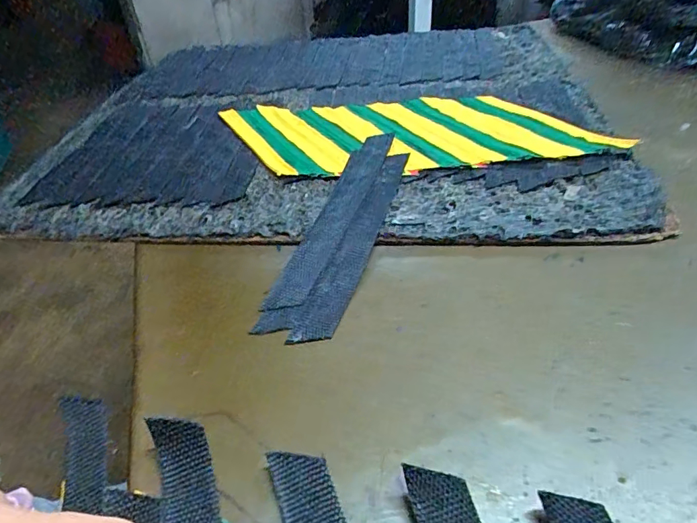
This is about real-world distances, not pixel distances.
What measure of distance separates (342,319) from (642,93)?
0.568 meters

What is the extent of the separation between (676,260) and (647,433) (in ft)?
0.465

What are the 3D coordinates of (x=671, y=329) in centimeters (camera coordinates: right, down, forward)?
(18.8, 4.0, 27.5)

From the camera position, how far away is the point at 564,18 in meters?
0.703

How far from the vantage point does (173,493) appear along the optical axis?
0.709 feet

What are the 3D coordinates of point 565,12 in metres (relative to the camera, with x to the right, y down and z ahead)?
(0.330, -0.378, 0.715)

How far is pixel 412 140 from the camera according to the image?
45.2cm

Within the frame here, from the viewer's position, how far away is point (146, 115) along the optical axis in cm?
57.6

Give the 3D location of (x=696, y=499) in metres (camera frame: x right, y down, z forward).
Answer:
(0.153, 0.104, 0.207)

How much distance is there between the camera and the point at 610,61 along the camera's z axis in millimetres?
594

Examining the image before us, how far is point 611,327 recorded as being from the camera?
11.04 inches

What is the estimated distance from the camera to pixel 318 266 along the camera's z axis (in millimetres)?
338

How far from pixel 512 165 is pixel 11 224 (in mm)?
431

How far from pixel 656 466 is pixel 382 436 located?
0.417 ft

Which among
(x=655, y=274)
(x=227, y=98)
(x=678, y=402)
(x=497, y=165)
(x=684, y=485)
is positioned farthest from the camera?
(x=227, y=98)

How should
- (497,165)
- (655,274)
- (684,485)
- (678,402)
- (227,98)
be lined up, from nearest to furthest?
1. (684,485)
2. (678,402)
3. (655,274)
4. (497,165)
5. (227,98)

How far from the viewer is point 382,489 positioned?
216 mm

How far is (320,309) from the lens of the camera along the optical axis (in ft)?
1.009

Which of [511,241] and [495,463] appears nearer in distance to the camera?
[495,463]

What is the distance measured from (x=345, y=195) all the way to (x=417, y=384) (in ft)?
0.601

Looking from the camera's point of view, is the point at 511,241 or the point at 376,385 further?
the point at 511,241

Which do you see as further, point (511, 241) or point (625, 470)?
point (511, 241)

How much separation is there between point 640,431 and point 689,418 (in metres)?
0.026
